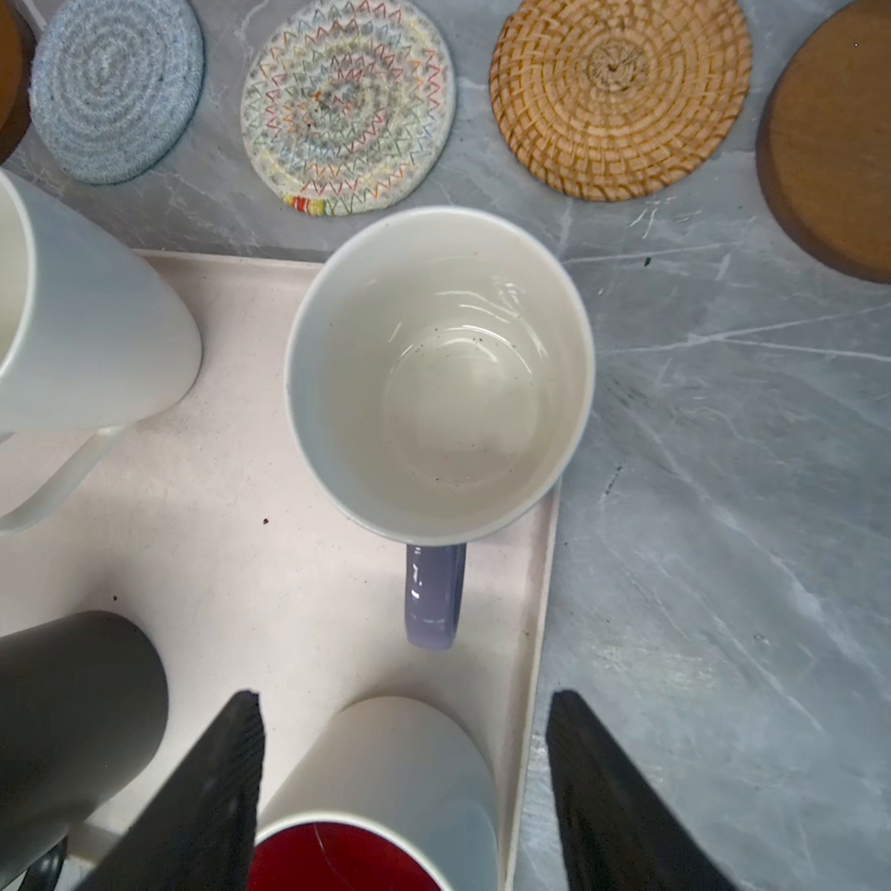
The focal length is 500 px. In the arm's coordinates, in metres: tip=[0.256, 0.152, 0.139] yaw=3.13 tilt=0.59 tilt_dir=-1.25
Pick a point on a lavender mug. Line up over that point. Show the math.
Lavender mug: at (439, 370)
Spot straight below the gripper: (449, 627)
Offset right in the picture ≈ -0.013 m
Offset up in the picture ≈ 0.087 m
Picture right, in the arm's axes = (cos(yaw), sin(yaw)) = (cos(3.13), sin(3.13)) = (-1.000, 0.012)
Picture up, in the arm's axes = (-sin(yaw), cos(yaw)) = (-0.012, -1.000)
Move = offset right × picture right + offset up × picture up = -0.013 × (-1.000, 0.012) + 0.087 × (-0.012, -1.000) = (0.012, -0.087) m
Target = tip + move = (0.256, 0.152) + (0.012, -0.087) = (0.268, 0.065) m
Distance to move = √(0.012² + (-0.087)²) = 0.088 m
Lined up before moving (within 0.02 m)? 0.088 ≥ 0.02, so no
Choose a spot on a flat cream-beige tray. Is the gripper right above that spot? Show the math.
Flat cream-beige tray: at (195, 555)
Spot straight below the gripper: (449, 627)
Offset right in the picture ≈ -0.133 m
Offset up in the picture ≈ 0.007 m
Picture right, in the arm's axes = (cos(yaw), sin(yaw)) = (cos(3.13), sin(3.13)) = (-1.000, 0.012)
Picture up, in the arm's axes = (-sin(yaw), cos(yaw)) = (-0.012, -1.000)
Move = offset right × picture right + offset up × picture up = -0.133 × (-1.000, 0.012) + 0.007 × (-0.012, -1.000) = (0.133, -0.009) m
Target = tip + move = (0.256, 0.152) + (0.133, -0.009) = (0.389, 0.143) m
Distance to move = √(0.133² + (-0.009)²) = 0.133 m
Lined up (within 0.02 m)? 0.133 ≥ 0.02, so no
